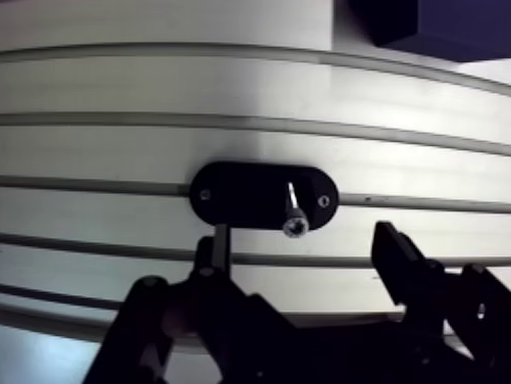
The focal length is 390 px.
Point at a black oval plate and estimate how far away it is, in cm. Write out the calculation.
Pixel: (239, 194)
Edge pixels: (188, 192), (338, 200)
Span in the image = √((338 - 188)² + (200 - 192)²) = 150 px
Physical span ≈ 10.5 cm
Depth = focal length × physical span / span in the image = 390 × 10.5 / 150 = 27.3 cm
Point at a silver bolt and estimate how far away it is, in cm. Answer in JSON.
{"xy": [293, 212], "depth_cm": 23.0}
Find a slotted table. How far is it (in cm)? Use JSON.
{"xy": [60, 143], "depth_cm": 27.0}
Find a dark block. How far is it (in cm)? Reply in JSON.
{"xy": [437, 27], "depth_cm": 18.2}
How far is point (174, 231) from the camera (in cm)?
28.6
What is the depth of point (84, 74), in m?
0.258
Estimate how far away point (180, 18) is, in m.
0.248
